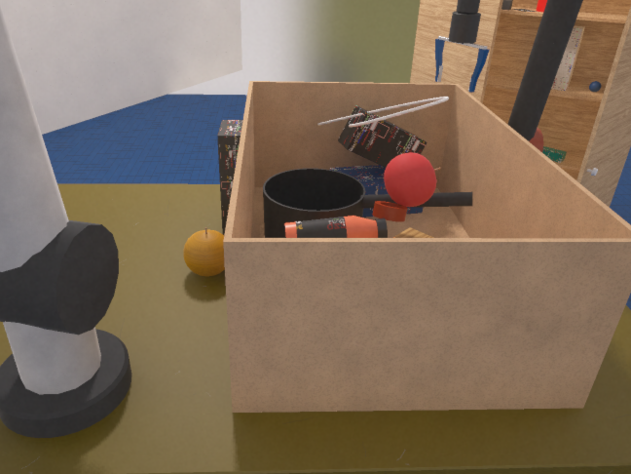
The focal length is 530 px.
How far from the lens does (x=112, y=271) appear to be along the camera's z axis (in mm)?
554

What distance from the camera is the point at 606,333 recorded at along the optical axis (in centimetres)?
56.3

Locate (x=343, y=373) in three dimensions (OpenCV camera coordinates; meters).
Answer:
(0.029, 0.145, 0.567)

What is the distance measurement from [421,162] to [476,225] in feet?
0.728

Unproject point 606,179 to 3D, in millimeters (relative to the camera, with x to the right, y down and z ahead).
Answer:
(1098, -216, 2044)

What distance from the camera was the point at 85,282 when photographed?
1.657 feet

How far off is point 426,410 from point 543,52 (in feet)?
1.834

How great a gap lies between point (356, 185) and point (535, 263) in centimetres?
44.0

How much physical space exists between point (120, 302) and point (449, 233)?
1.868 feet

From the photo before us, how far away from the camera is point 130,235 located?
91.1cm

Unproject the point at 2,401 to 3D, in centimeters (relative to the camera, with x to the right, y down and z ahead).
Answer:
(-32.6, 17.0, 53.9)

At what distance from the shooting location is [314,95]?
1.011 meters

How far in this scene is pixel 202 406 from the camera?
0.592m

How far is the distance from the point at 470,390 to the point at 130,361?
15.89 inches

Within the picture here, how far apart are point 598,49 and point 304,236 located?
1982 millimetres

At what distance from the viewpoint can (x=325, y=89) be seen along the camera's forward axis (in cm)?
100.7

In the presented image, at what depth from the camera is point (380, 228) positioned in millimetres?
732

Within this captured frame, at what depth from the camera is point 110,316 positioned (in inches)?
28.32
